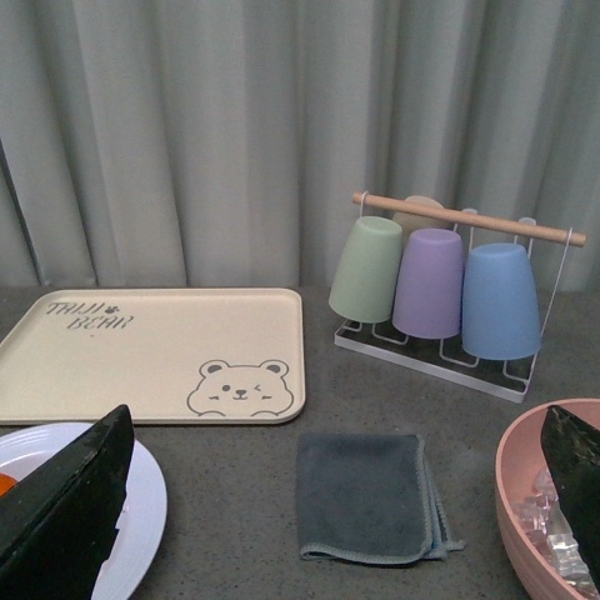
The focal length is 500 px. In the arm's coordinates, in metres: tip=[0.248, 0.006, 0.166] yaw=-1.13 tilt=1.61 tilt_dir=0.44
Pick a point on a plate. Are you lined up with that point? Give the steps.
Plate: at (13, 455)
Going straight down, the gripper lands: below the image
Offset right in the image: about -0.262 m
Offset up in the image: about 0.252 m
Image right, in the arm's axes = (cos(yaw), sin(yaw)) = (cos(-1.13), sin(-1.13)) = (0.427, -0.904)
Image up, in the arm's axes = (-sin(yaw), cos(yaw)) = (0.904, 0.427)
Move = offset right * image right + offset up * image up = -0.262 * (0.427, -0.904) + 0.252 * (0.904, 0.427) = (0.116, 0.344) m
Target = tip + move = (0.248, 0.006) + (0.116, 0.344) = (0.364, 0.350) m
Distance to move = sqrt(0.116^2 + 0.344^2) = 0.363 m
Lined up (within 0.02 m)? 0.363 >= 0.02, so no
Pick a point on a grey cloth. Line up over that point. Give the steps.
Grey cloth: at (370, 509)
Going straight down, the gripper lands: below the image
Offset right in the image: about 0.055 m
Offset up in the image: about 0.212 m
Image right, in the arm's axes = (cos(yaw), sin(yaw)) = (cos(-1.13), sin(-1.13)) = (0.427, -0.904)
Image up, in the arm's axes = (-sin(yaw), cos(yaw)) = (0.904, 0.427)
Move = offset right * image right + offset up * image up = 0.055 * (0.427, -0.904) + 0.212 * (0.904, 0.427) = (0.215, 0.041) m
Target = tip + move = (0.248, 0.006) + (0.215, 0.041) = (0.463, 0.047) m
Distance to move = sqrt(0.215^2 + 0.041^2) = 0.219 m
Lined up to begin with (within 0.02 m)? 0.219 >= 0.02, so no
